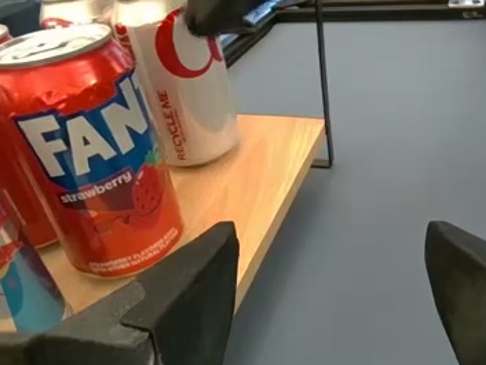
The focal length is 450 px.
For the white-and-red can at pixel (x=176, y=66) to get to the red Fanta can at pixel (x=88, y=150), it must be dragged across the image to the left.
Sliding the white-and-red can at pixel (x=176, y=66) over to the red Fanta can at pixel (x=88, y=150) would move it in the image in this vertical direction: down.
